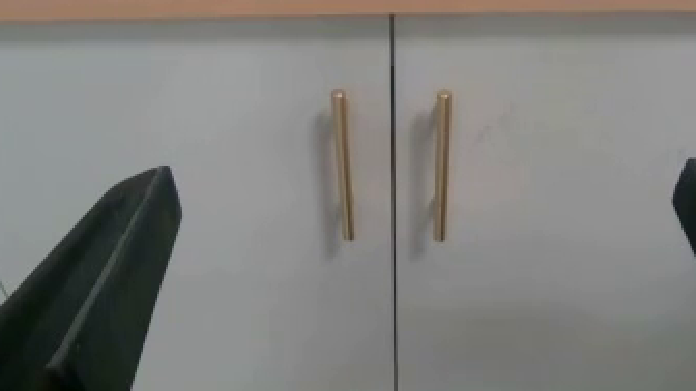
Operator: For my depth test, please say which of the point at [154, 75] and the point at [220, 342] is the farther object.
Robot: The point at [220, 342]
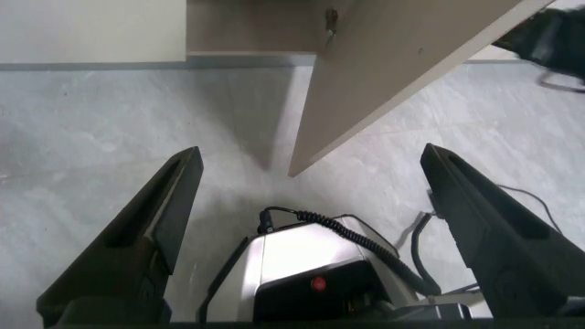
Operator: For my depth test, please say which of the point at [111, 31] and the point at [51, 92] is the farther object.
Robot: The point at [51, 92]
